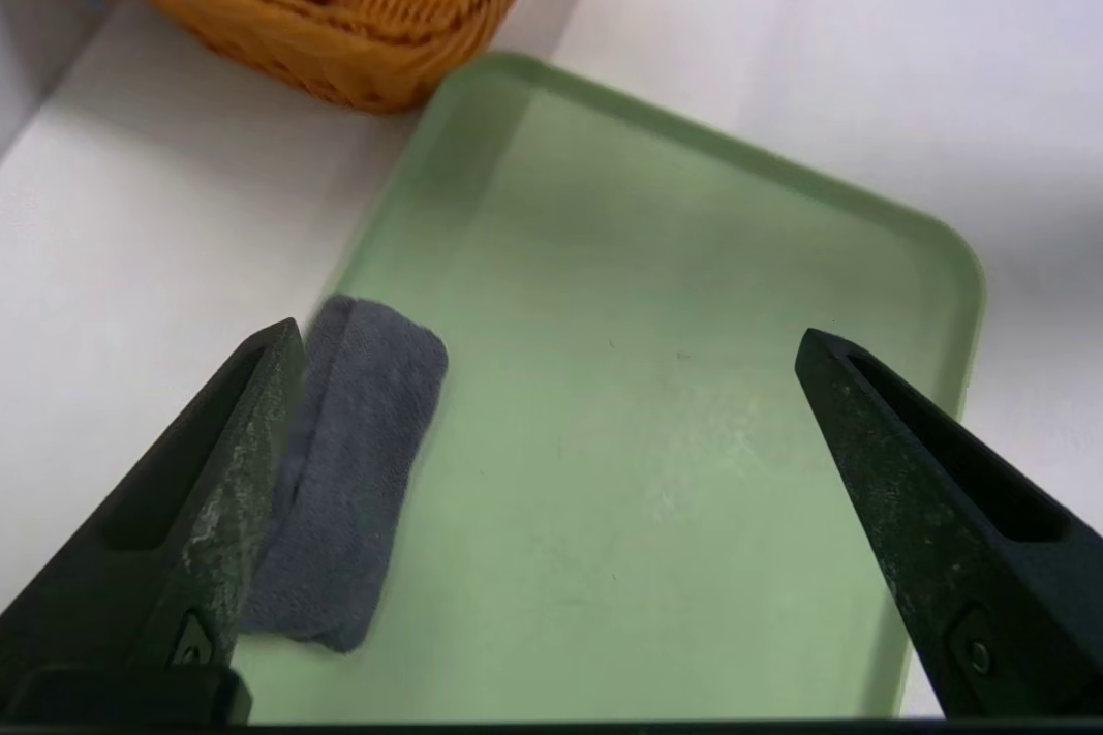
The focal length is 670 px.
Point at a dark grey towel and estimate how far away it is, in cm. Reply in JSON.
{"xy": [376, 359], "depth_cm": 23.5}
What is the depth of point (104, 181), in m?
0.30
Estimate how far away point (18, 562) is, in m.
0.26
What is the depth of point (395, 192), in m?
0.31
